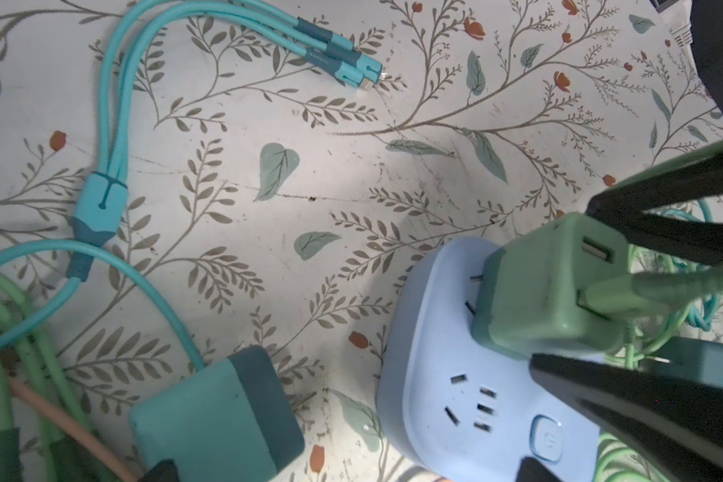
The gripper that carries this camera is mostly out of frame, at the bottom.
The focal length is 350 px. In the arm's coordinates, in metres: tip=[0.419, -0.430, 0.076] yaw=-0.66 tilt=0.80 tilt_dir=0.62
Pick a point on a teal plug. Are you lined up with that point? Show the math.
Teal plug: at (220, 424)
Where the gripper would land if lowered vertically: (305, 449)
Offset right in the image ≈ -0.033 m
Offset up in the image ≈ 0.013 m
Image right, in the arm's axes = (cos(yaw), sin(yaw)) = (cos(-0.66), sin(-0.66)) = (0.790, -0.613)
Image up, in the arm's axes = (-sin(yaw), cos(yaw)) = (0.613, 0.790)
Move = offset right · image right + offset up · image up = -0.033 · (0.790, -0.613) + 0.013 · (0.613, 0.790) = (-0.018, 0.030) m
Goal = tip + move = (0.419, -0.430) + (-0.018, 0.030) = (0.401, -0.400) m
Distance to move = √((-0.018)² + 0.030²) = 0.035 m
Lined up (within 0.02 m)? 0.035 ≥ 0.02, so no
